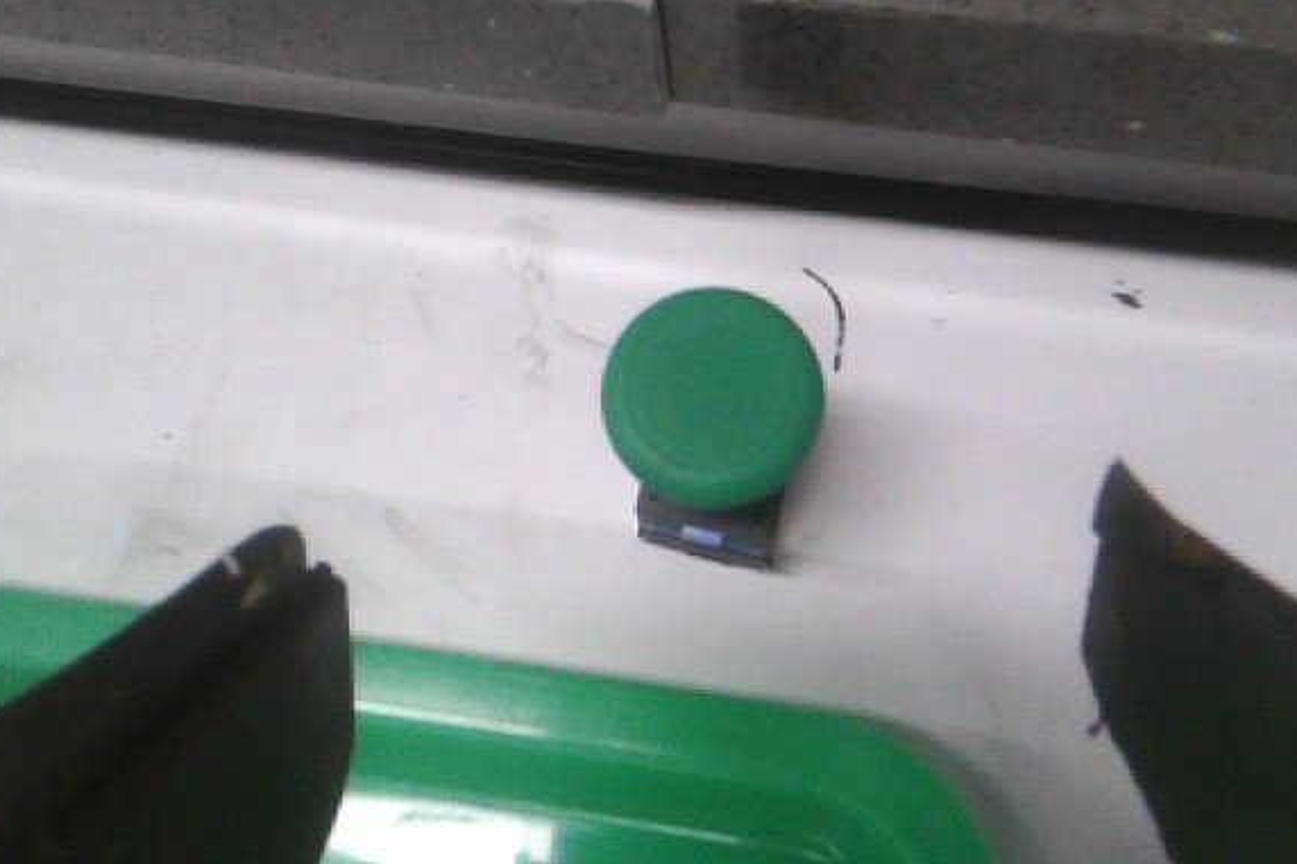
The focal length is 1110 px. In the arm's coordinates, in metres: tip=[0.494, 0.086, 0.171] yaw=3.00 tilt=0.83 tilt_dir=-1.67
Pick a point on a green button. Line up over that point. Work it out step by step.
Green button: at (713, 400)
Spot straight below the gripper: (743, 712)
Error right in the picture ≈ -0.001 m
Error up in the picture ≈ 0.045 m
Picture right, in the arm's axes = (cos(yaw), sin(yaw)) = (cos(3.00), sin(3.00)) = (-0.990, 0.141)
Picture up, in the arm's axes = (-sin(yaw), cos(yaw)) = (-0.141, -0.990)
Move = error right × picture right + error up × picture up = -0.001 × (-0.990, 0.141) + 0.045 × (-0.141, -0.990) = (-0.005, -0.045) m
New position = tip + move = (0.494, 0.086) + (-0.005, -0.045) = (0.489, 0.041) m
Length of the move = √((-0.005)² + (-0.045)²) = 0.045 m
Lined up already (within 0.02 m)? 0.045 ≥ 0.02, so no
